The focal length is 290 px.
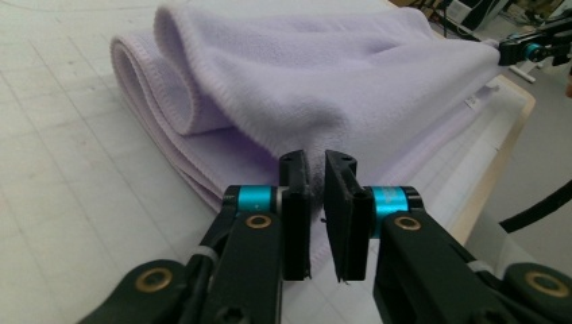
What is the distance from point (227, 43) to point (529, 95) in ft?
1.476

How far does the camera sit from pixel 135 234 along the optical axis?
12.1 centimetres

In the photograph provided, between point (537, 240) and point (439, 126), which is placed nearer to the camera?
point (439, 126)

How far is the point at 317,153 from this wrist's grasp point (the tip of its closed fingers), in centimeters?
1.3

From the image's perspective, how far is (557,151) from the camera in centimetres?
185.9

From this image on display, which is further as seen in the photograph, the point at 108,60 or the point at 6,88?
the point at 108,60

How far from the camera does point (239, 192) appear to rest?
0.082 metres

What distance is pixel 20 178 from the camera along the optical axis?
12.1 centimetres

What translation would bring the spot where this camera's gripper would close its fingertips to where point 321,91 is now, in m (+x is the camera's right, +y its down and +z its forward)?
(0.008, -0.042, 0.030)

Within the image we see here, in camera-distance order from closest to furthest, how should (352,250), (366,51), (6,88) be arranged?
(352,250) → (6,88) → (366,51)

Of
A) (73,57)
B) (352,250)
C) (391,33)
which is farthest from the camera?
(391,33)

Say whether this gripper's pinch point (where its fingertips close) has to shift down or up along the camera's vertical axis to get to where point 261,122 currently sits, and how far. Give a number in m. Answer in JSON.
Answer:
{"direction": "up", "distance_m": 0.023}

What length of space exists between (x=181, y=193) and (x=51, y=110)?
80mm

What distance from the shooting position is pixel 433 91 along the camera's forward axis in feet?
0.666

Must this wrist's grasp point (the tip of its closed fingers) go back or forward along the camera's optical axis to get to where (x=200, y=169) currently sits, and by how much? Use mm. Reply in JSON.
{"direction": "forward", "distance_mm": 19}

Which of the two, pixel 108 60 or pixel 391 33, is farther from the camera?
pixel 391 33

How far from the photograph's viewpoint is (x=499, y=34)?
3.039 meters

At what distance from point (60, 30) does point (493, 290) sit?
25.1 cm

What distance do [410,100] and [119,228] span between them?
17.2cm

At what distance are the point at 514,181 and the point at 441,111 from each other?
5.310 feet

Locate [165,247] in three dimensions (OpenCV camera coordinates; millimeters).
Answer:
(-50, 36, 121)

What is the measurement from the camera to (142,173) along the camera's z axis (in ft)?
0.458

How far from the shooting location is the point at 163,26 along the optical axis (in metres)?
0.114

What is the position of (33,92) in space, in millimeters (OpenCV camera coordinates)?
(-131, -36, 150)

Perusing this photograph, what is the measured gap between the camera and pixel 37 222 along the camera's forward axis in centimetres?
11.2

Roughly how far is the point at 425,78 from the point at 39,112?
0.751 ft

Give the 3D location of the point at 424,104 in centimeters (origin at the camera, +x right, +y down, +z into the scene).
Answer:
(9.2, -3.8, 19.4)
